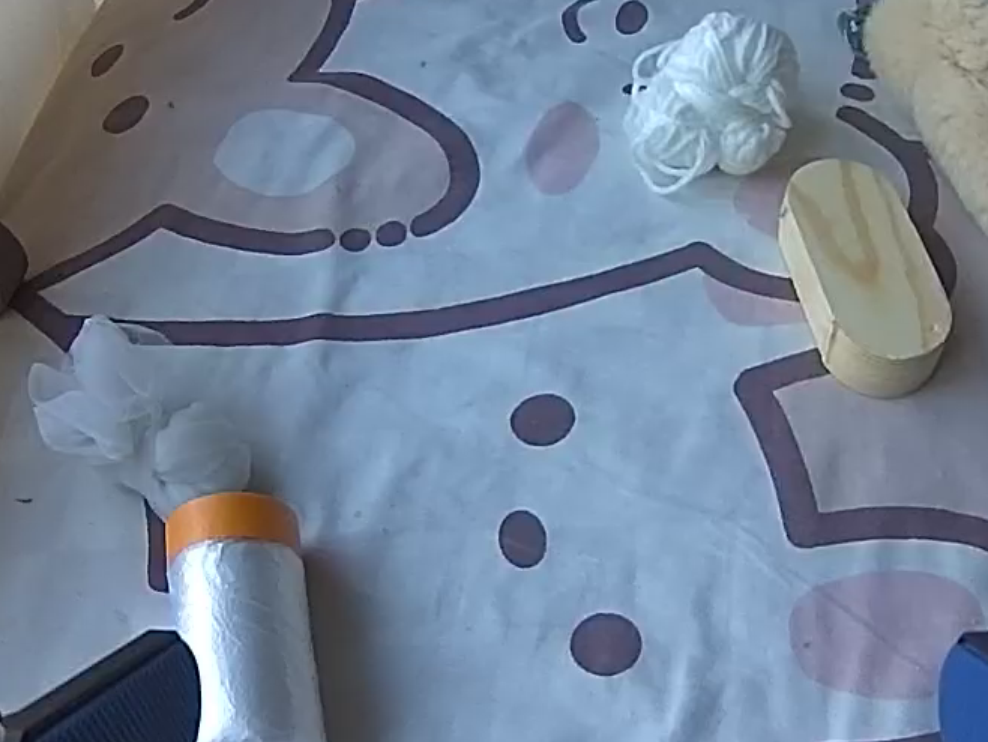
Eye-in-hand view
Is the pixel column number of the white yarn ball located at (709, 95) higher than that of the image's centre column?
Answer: Yes.
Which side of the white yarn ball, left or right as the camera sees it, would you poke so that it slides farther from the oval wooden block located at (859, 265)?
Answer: Right.
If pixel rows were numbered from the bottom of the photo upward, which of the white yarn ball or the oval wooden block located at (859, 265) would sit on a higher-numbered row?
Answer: The white yarn ball.
